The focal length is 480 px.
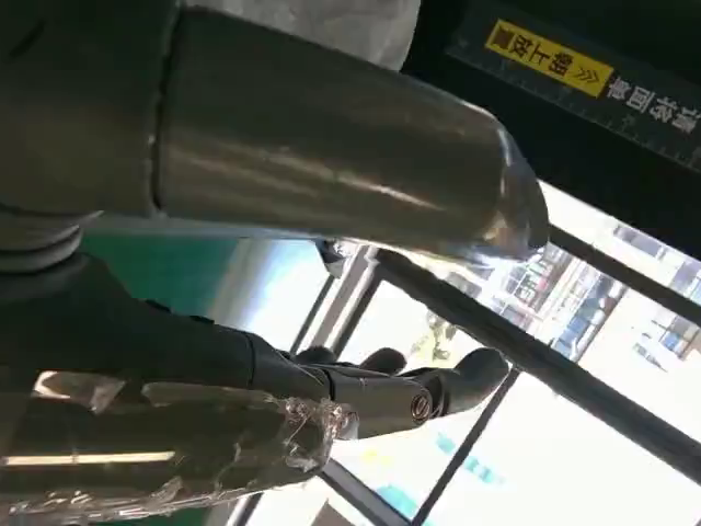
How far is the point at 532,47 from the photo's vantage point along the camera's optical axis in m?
0.338

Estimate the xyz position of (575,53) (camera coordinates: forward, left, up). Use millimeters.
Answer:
(325, -160, 149)

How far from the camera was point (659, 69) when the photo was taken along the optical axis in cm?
30.1

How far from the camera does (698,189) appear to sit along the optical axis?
11.58 inches

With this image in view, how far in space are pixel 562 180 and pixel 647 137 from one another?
61mm

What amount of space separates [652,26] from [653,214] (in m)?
0.125

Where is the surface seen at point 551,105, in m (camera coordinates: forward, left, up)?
(0.335, -0.146, 0.115)

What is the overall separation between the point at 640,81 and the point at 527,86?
0.075 m

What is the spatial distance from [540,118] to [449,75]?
3.16 inches

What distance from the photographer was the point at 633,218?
31.4 cm

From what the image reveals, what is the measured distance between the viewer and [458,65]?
14.38 inches

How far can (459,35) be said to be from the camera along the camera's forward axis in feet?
1.191

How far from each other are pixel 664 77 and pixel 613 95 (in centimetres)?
3.2

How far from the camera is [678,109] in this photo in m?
0.297

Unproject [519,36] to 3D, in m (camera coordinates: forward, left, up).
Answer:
(0.342, -0.125, 0.168)

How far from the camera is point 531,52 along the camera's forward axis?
339 millimetres

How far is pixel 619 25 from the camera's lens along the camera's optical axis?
0.310 metres
